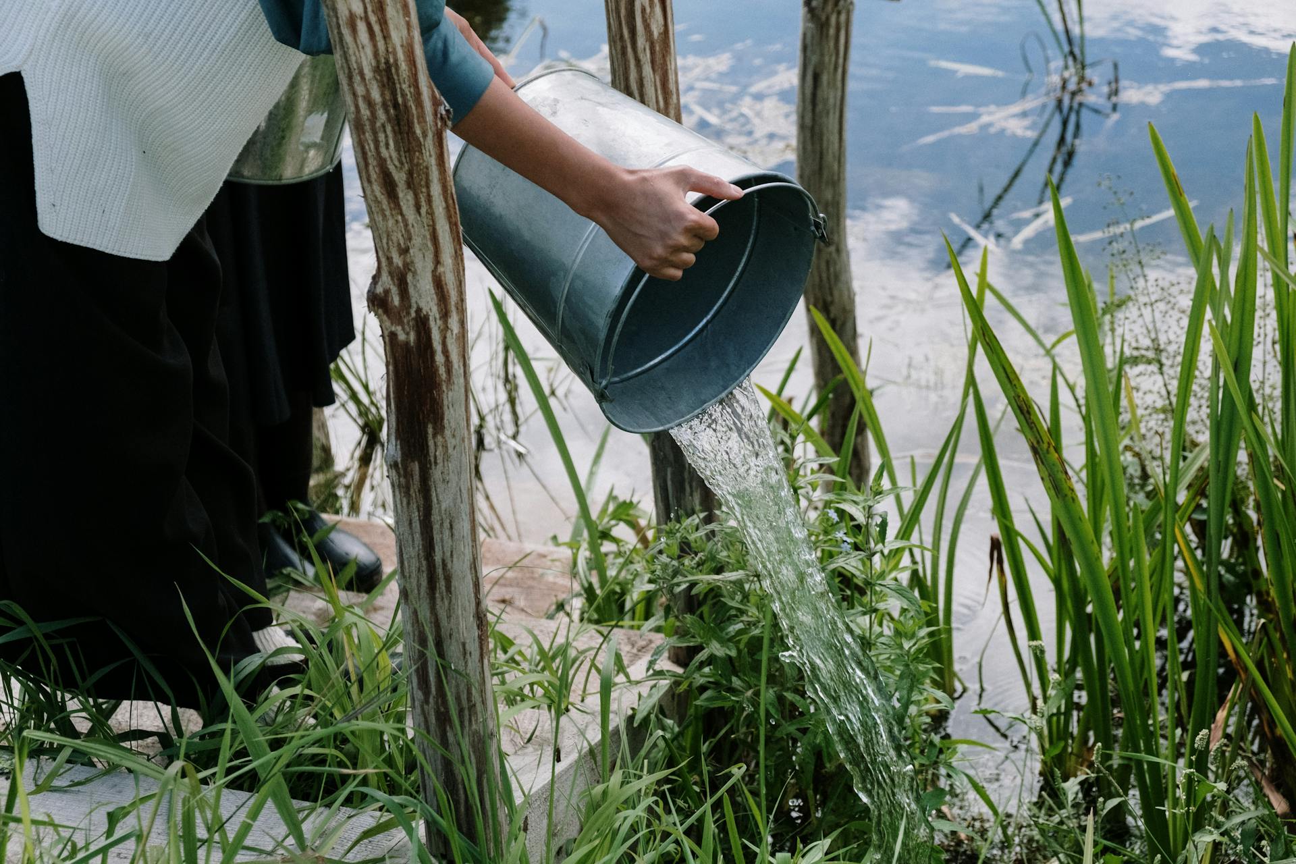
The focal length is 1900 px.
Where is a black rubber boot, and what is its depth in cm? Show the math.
Pixel: (341, 551)
Edges: (294, 509), (377, 583)
Size in pixels = sqrt((377 - 294)^2 + (583 - 509)^2) = 111 px
Actual size: about 13.4 cm
Distance = focal length * actual size / size in pixels = 1900 * 13.4 / 111 = 229.4 cm
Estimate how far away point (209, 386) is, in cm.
178.1
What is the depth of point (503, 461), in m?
3.14
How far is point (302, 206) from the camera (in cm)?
205.8
